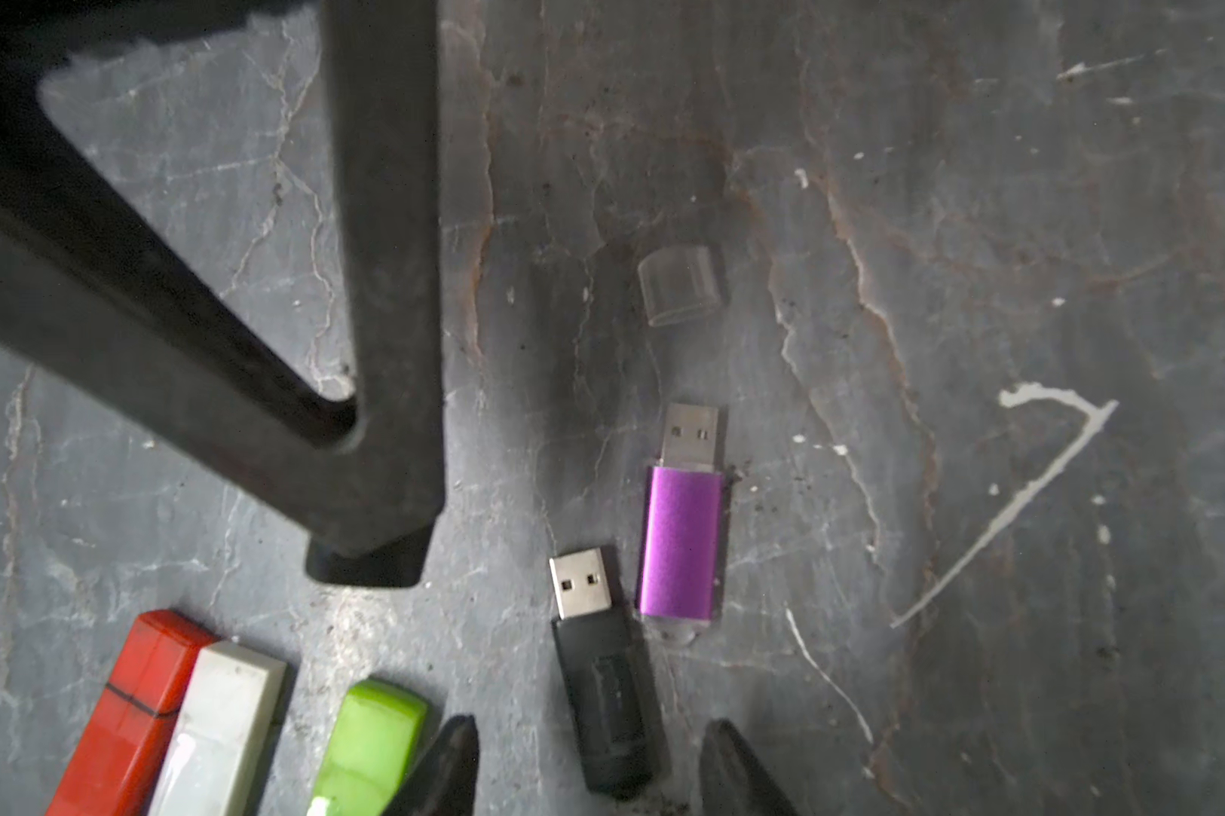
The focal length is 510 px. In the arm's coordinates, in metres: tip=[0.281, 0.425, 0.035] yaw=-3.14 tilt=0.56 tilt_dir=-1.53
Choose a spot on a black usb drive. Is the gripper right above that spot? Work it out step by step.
Black usb drive: at (589, 632)
Where the gripper would land: (600, 702)
Error right in the image ≈ -0.003 m
Error up in the image ≈ 0.015 m
Image right, in the arm's axes = (cos(yaw), sin(yaw)) = (cos(-3.14), sin(-3.14)) = (-1.000, -0.002)
Image up, in the arm's axes = (-sin(yaw), cos(yaw)) = (0.002, -1.000)
Move = error right · image right + error up · image up = -0.003 · (-1.000, -0.002) + 0.015 · (0.002, -1.000) = (0.003, -0.015) m
New position = tip + move = (0.281, 0.425) + (0.003, -0.015) = (0.284, 0.410) m
Length of the move = √(0.003² + (-0.015)²) = 0.015 m
Lined up (within 0.02 m)? 0.015 < 0.02, so yes
